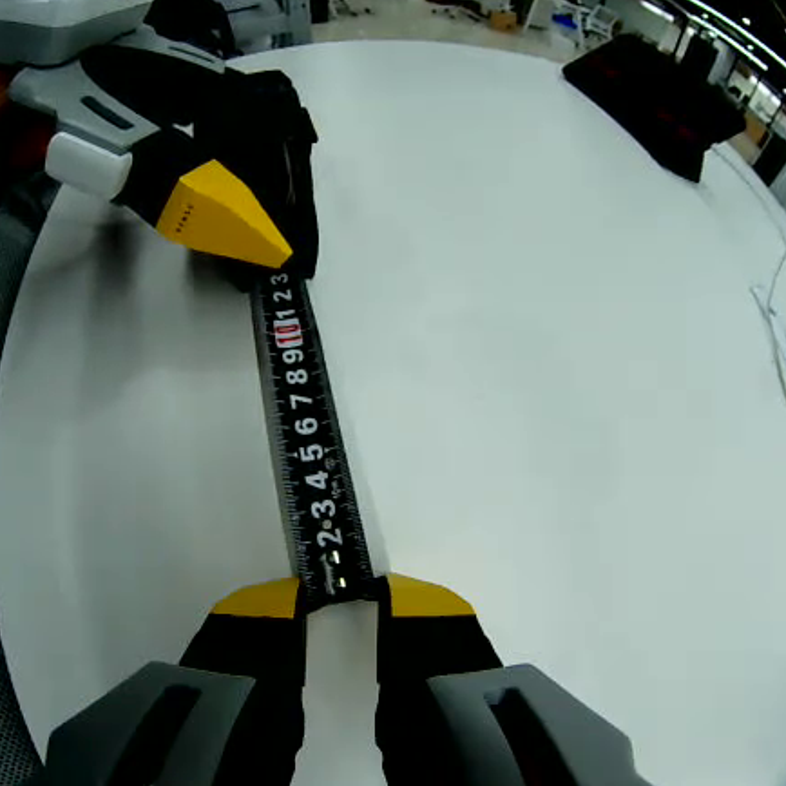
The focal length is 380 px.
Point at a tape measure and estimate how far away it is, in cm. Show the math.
Pixel: (312, 473)
Opposite edges: (271, 448), (339, 433)
Span in pixels = √((339 − 271)² + (448 − 433)²) = 70 px
Real span ≈ 2.2 cm
Distance from the camera = focal length × real span / span in pixels = 380 × 2.2 / 70 = 11.9 cm
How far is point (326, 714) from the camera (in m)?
0.11
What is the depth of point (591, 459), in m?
0.14
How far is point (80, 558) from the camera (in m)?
0.13
